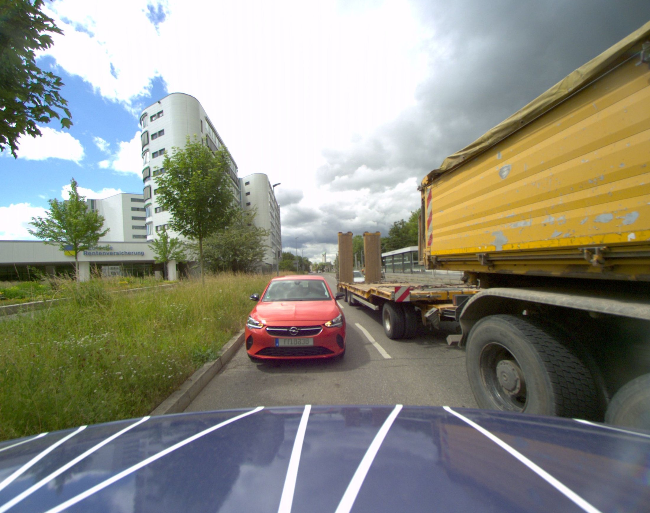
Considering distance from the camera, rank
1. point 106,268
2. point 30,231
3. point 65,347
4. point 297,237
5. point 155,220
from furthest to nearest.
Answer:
point 297,237 → point 155,220 → point 106,268 → point 30,231 → point 65,347

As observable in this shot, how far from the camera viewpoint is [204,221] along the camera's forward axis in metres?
10.4

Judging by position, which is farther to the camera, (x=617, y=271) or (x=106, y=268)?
(x=106, y=268)

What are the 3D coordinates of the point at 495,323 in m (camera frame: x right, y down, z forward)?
(1.76, 0.70, 2.87)

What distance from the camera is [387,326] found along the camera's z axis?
5987mm

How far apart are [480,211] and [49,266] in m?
52.5

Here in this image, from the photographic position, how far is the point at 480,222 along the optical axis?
2490mm

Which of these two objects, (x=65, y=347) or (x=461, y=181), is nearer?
(x=461, y=181)

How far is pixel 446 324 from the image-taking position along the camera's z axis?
15.3 feet

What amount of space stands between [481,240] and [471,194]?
45cm

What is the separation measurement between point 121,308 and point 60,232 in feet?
50.2

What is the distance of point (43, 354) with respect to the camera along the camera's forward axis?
3.50 metres

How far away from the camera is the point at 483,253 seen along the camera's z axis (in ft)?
8.05

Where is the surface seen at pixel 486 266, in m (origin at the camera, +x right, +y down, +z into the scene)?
(1.35, 0.09, 2.35)

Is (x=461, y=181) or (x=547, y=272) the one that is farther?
(x=461, y=181)

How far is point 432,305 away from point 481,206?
3.07 m

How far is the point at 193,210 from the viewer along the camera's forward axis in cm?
1016

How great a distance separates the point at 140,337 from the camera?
14.6ft

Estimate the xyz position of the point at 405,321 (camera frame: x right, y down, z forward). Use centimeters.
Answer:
(156, 129, 532)

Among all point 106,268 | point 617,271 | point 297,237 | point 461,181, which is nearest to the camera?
point 617,271

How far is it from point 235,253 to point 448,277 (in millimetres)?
17761

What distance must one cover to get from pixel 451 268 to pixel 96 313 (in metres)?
7.08

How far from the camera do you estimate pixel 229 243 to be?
18562mm
